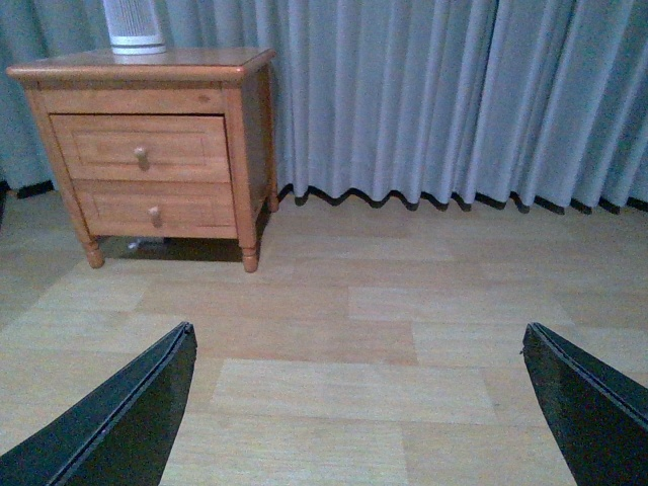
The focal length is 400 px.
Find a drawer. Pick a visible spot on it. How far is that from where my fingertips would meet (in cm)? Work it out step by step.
Where the fingertips would meet: pixel (356, 338), depth ~ 10.0 cm
Drawer: pixel (108, 147), depth ~ 84.8 cm
Ahead = object depth - fingertip depth = 84.8 - 10.0 = 74.8 cm
Right of the fingertips ~ -46.5 cm
Down from the fingertips ~ -23.6 cm
Straight-line distance = sqrt(ahead**2 + right**2 + down**2) = sqrt(74.8**2 + (-46.5)**2 + (-23.6)**2) = 91.2 cm
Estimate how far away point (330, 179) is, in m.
1.274
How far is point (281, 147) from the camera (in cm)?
120.8
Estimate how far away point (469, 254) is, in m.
1.165
